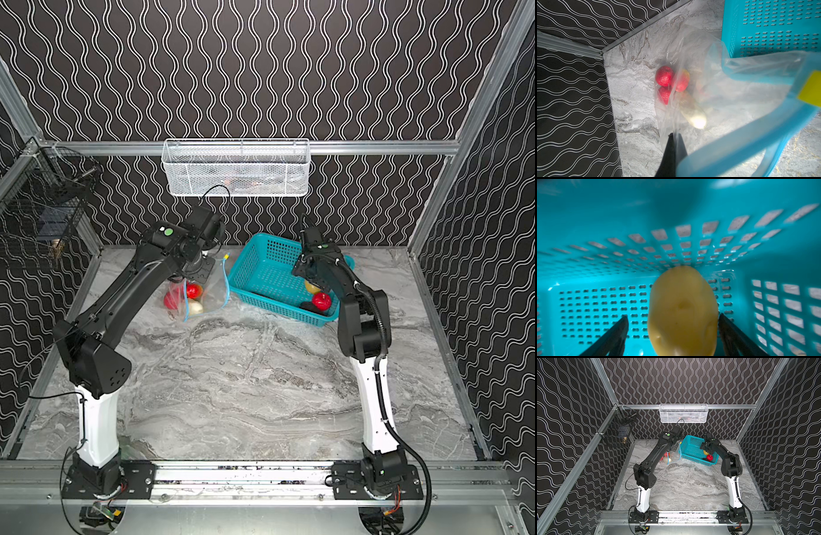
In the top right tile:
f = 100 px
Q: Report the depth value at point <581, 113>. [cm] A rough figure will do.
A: 40 centimeters
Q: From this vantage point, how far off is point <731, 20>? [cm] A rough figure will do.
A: 19 centimeters
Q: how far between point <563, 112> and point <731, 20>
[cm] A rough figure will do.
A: 58 centimeters
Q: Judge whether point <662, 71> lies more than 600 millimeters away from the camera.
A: no
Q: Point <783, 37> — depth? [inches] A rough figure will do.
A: 9 inches
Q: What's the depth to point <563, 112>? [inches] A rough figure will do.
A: 14 inches
